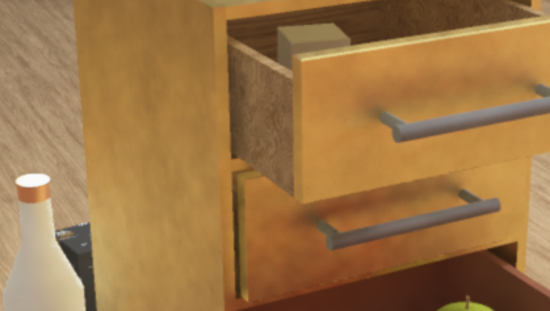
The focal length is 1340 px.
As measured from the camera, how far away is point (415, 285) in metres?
1.13

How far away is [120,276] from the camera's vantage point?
3.811ft

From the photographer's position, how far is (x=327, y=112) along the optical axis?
2.710 ft

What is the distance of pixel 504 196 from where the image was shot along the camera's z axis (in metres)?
1.03

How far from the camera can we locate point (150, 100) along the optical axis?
1016 millimetres
